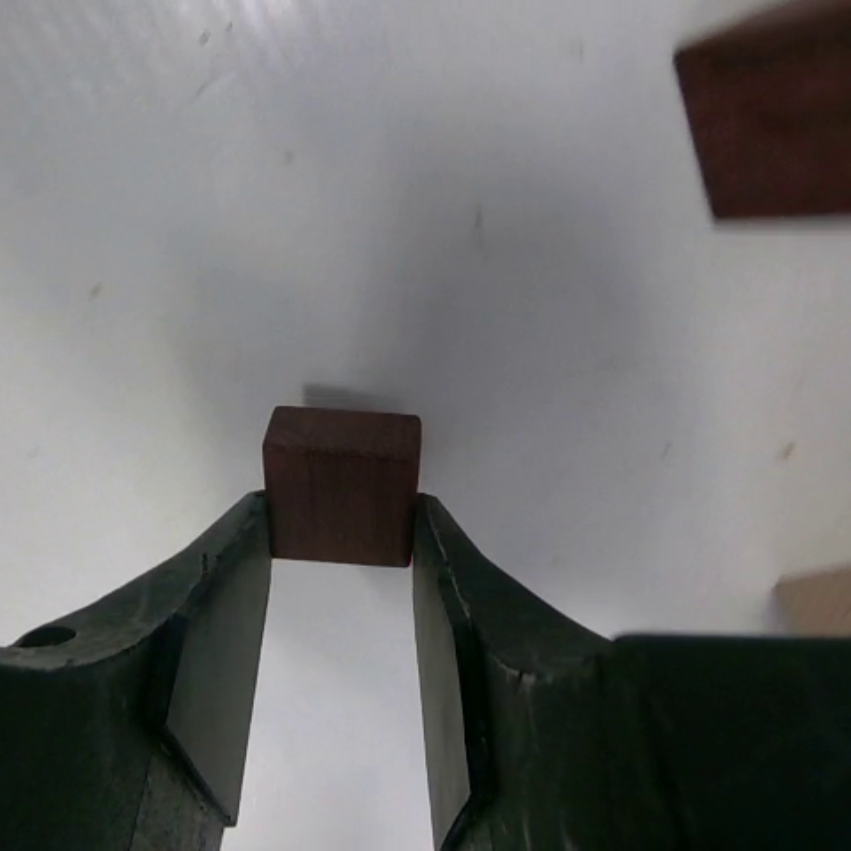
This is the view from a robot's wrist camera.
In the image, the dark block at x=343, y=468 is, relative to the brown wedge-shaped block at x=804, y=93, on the left.
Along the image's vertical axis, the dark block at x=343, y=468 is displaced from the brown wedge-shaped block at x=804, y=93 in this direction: down.
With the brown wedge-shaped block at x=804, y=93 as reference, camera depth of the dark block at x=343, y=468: farther.
